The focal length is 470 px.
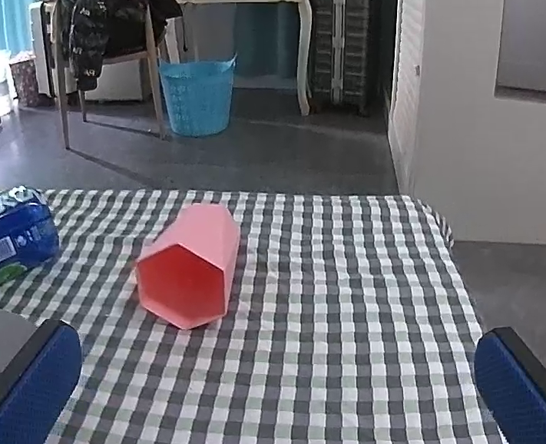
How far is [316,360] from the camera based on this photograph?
0.300 metres

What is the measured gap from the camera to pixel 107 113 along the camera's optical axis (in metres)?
2.408

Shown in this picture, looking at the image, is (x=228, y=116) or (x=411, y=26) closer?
(x=411, y=26)

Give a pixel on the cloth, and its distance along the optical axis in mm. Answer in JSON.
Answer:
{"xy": [319, 404], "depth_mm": 269}

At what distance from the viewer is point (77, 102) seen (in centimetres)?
252.9

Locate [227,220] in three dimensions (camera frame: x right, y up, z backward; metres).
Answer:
(-0.035, 0.001, -0.366)

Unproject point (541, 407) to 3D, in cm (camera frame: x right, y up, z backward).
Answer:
(4.9, -3.5, -7.3)

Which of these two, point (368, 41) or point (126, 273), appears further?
point (368, 41)

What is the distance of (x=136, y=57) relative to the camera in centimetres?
188.2

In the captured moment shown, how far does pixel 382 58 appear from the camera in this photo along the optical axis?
2257 millimetres

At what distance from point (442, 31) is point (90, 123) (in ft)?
6.059

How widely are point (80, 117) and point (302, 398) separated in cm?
245.3

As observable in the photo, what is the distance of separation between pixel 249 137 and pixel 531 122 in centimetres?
126.8

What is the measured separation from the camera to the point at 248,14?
2475 mm

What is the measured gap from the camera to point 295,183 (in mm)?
1703

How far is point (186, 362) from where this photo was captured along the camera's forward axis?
29.8cm

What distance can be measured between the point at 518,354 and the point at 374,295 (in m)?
0.271

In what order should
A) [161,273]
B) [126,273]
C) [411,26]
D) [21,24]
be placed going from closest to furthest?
[161,273]
[126,273]
[411,26]
[21,24]
